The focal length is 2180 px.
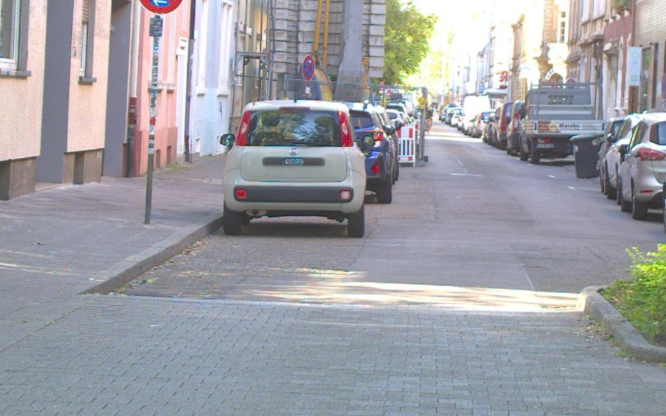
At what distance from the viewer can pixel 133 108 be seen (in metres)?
36.4

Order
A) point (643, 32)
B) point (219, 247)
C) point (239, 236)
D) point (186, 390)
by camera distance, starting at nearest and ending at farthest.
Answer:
point (186, 390), point (219, 247), point (239, 236), point (643, 32)

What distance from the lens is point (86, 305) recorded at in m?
14.3

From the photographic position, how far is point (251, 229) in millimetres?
24705

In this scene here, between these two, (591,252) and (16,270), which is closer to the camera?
(16,270)

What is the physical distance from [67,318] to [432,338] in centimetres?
223

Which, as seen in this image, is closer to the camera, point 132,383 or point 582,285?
point 132,383

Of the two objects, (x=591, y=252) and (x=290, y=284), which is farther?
(x=591, y=252)

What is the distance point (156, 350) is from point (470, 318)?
345 cm

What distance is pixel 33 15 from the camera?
2654 cm

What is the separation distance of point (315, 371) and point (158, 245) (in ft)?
31.1

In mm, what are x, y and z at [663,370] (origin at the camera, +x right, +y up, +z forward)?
(1773, -866, 11824)

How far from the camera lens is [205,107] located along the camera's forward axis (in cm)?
4506

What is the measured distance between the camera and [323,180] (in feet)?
79.7

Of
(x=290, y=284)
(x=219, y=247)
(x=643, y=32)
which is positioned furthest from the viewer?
(x=643, y=32)

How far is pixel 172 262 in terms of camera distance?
1937 centimetres

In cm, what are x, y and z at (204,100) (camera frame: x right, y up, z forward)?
(-264, 221, 4499)

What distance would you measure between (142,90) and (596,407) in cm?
2665

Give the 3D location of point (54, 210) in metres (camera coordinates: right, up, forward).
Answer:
(-3.09, -0.03, 24.12)

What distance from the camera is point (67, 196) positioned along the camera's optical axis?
88.8ft

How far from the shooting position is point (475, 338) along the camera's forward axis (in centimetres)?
1328

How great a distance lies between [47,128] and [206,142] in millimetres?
18478

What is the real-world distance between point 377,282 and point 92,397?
863 centimetres
